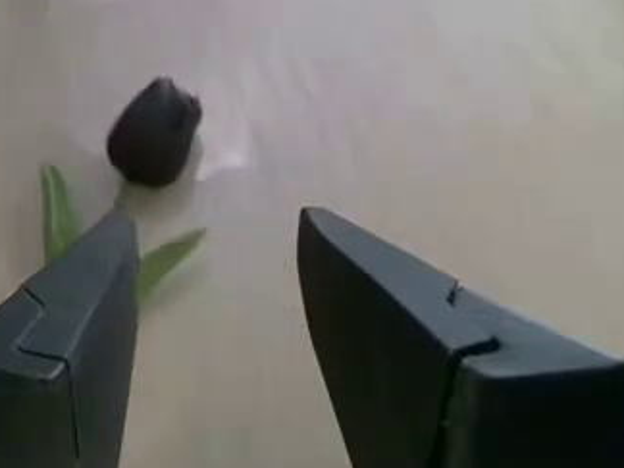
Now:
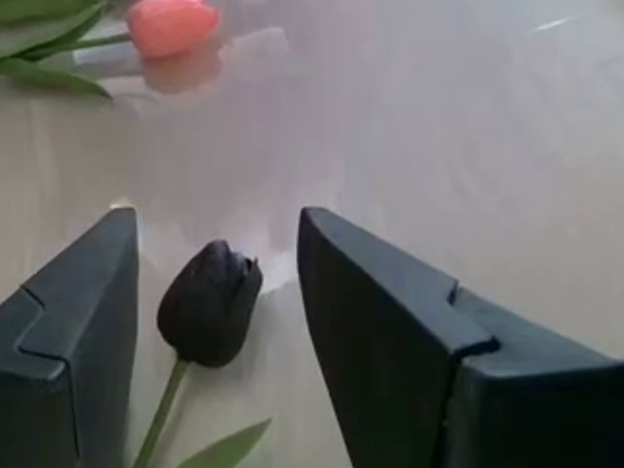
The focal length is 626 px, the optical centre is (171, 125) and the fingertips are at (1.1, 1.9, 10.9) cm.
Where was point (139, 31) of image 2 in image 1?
out of view
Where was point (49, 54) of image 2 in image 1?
out of view
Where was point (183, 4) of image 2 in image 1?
out of view
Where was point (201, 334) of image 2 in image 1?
[145, 160]
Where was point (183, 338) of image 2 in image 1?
[130, 163]
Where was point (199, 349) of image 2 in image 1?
[144, 171]
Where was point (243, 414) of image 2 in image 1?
[181, 226]
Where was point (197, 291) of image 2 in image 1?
[143, 121]
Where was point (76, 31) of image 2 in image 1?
out of view
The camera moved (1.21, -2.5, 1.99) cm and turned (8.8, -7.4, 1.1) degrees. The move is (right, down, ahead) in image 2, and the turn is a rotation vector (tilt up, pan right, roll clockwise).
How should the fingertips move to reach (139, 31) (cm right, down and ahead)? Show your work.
Same point in image 1: out of view, so can't triangulate
Depth by eye ≈ 33.7 cm
Right of the camera = (x - centre x) × depth / focal length = (139 - 171) × 33.7 / 626 = -1.7 cm
Down from the camera = (y - centre y) × depth / focal length = (31 - 125) × 33.7 / 626 = -5.1 cm
Offset = (right, down, depth) - fingertips = (-1.7, -5.1, 33.7) - (1.1, 1.9, 10.9) = (-2.8, -7.0, 22.8) cm
Between the fingers? no
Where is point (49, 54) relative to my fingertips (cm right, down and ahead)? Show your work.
Same point in image 1: out of view, so can't triangulate
Depth by eye ≈ 35.2 cm
Right of the camera = (x - centre x) × depth / focal length = (49 - 171) × 35.2 / 626 = -6.9 cm
Down from the camera = (y - centre y) × depth / focal length = (54 - 125) × 35.2 / 626 = -4.0 cm
Offset = (right, down, depth) - fingertips = (-6.9, -4.0, 35.2) - (1.1, 1.9, 10.9) = (-8.0, -5.9, 24.3) cm
Between the fingers? no
